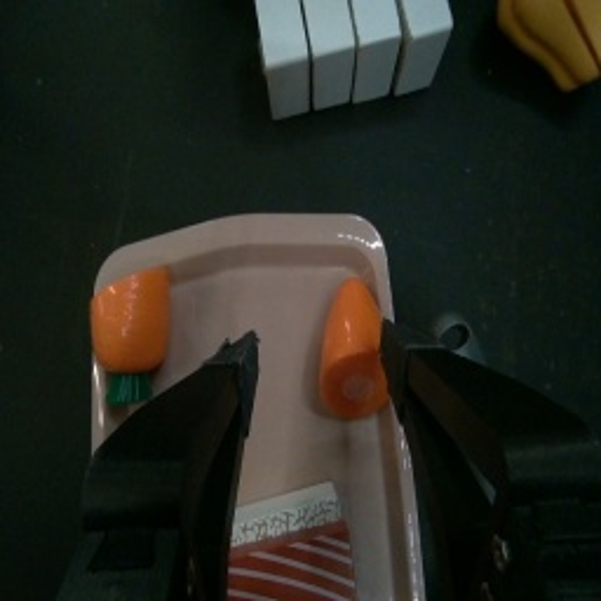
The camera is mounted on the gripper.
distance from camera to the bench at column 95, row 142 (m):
0.205
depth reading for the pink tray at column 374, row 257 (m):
0.179
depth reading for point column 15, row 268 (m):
0.195
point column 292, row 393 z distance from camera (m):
0.179
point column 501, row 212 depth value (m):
0.189
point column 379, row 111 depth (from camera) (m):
0.201
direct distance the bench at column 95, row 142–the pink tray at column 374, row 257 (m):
0.161
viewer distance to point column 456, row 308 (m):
0.181
